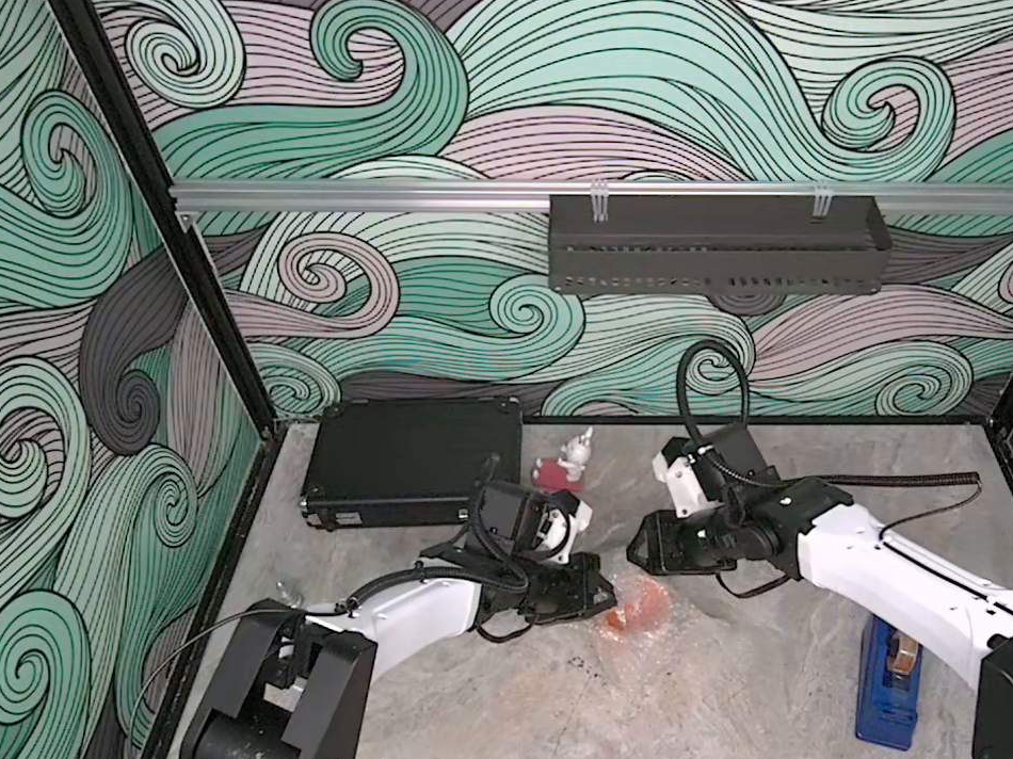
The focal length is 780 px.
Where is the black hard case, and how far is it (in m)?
(383, 449), 1.134 m
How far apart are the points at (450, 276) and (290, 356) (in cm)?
29.9
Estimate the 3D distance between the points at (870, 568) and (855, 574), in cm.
1.6
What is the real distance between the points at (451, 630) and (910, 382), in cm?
88.7
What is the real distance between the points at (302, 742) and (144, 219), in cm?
78.1
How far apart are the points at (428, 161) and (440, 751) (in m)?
0.706
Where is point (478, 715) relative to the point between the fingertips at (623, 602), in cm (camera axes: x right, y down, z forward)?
-17.2, 13.6, 0.9
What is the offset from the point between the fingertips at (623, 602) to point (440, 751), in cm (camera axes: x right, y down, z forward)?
-21.1, 16.8, -1.8
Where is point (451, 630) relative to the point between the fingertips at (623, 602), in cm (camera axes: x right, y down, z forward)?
-15.4, -1.4, -24.8
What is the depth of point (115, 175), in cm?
90.2
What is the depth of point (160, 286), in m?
0.990
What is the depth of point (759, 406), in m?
1.258
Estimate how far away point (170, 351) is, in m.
1.021
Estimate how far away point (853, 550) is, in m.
0.596
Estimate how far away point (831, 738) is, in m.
0.906
